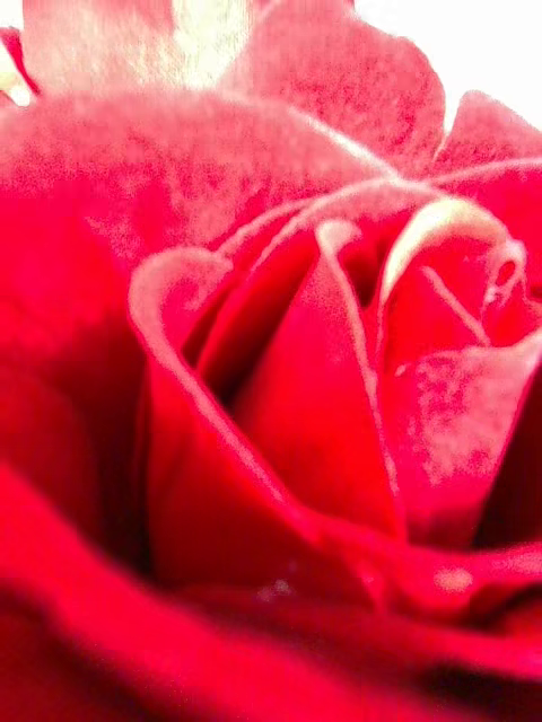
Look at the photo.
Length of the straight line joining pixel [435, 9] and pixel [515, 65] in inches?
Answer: About 3 inches
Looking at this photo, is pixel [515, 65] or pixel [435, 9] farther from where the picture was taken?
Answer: Pixel [515, 65]
